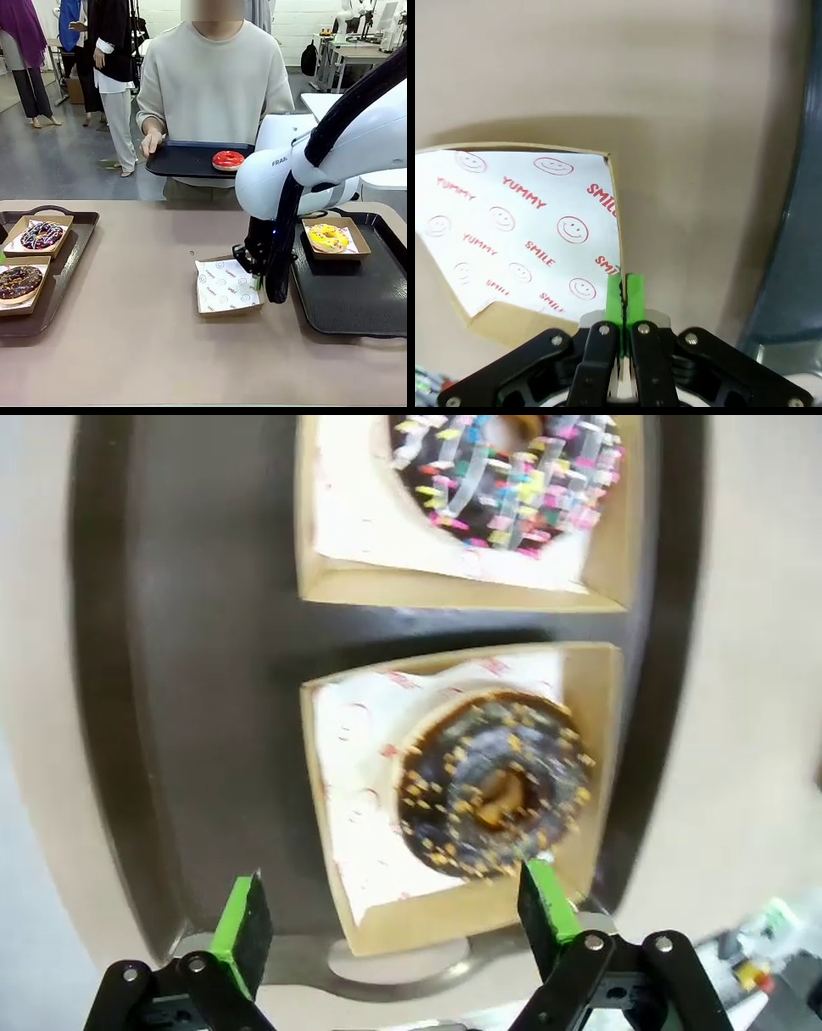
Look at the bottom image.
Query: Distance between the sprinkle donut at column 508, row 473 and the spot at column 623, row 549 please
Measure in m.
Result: Approximately 0.063 m.
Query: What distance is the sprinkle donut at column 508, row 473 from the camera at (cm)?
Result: Its depth is about 14.4 cm.
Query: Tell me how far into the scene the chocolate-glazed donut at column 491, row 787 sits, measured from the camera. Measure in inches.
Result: Maybe 7.9 in.
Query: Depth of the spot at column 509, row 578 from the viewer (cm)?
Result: It's about 18.8 cm away.
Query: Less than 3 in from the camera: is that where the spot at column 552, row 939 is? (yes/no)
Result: No
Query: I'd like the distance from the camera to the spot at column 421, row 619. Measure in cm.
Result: Its depth is about 19.9 cm.
